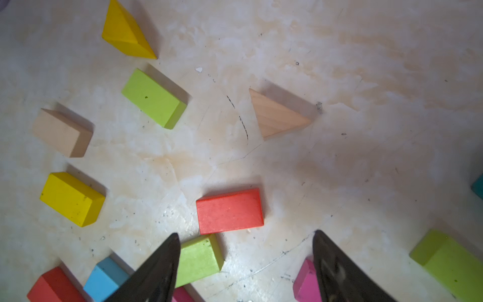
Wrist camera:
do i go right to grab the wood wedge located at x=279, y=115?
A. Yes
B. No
A. Yes
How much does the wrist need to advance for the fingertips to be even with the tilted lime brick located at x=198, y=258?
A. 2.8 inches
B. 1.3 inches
B. 1.3 inches
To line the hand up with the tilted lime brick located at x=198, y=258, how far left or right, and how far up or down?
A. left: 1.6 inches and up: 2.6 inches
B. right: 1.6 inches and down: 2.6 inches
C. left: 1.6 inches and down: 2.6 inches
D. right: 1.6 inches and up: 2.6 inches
C. left: 1.6 inches and down: 2.6 inches
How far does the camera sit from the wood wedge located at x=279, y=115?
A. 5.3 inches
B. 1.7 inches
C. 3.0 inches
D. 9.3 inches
A. 5.3 inches
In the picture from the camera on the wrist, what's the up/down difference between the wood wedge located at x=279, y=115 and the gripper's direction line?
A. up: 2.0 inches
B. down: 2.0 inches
A. up: 2.0 inches
